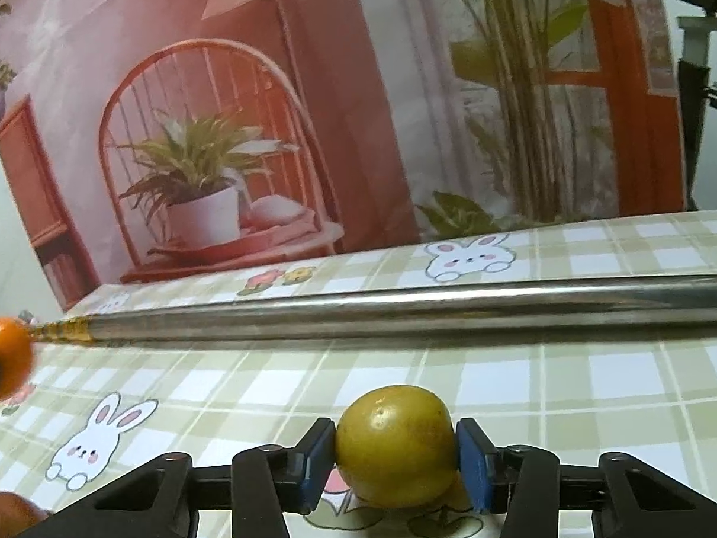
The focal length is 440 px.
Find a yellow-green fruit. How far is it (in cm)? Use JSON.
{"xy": [394, 447], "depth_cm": 12.4}
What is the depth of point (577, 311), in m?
0.214
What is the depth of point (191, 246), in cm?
67.1
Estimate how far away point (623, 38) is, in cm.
40.5
